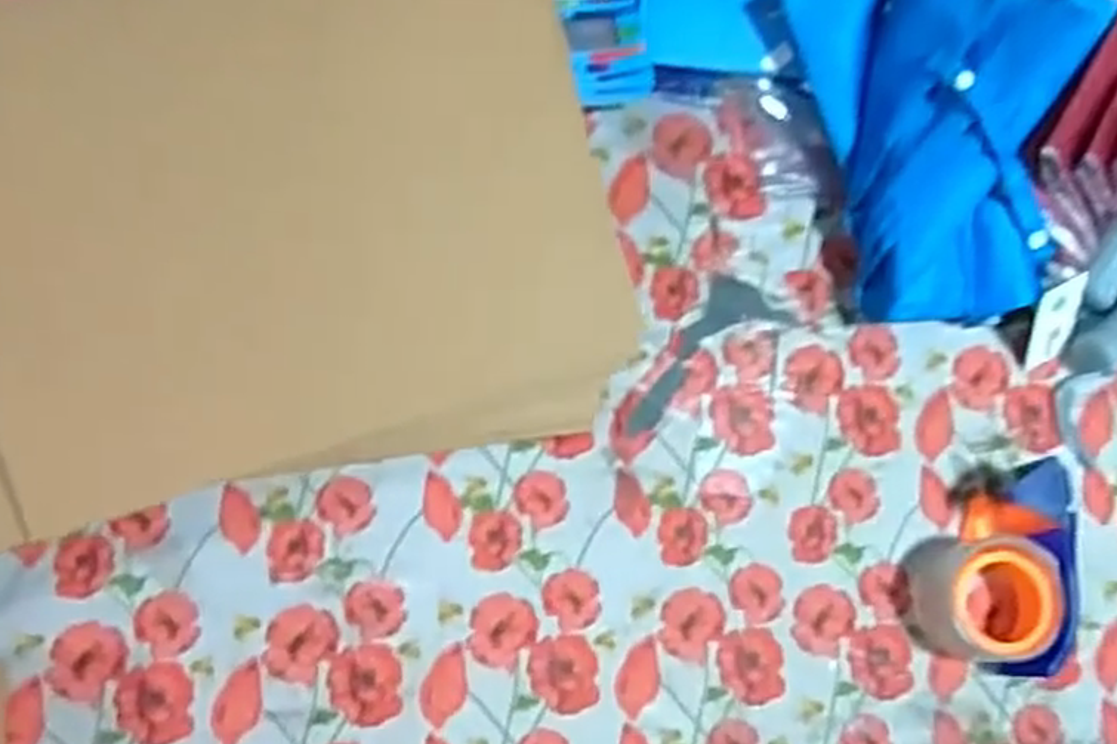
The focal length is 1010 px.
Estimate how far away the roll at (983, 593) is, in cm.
69.9
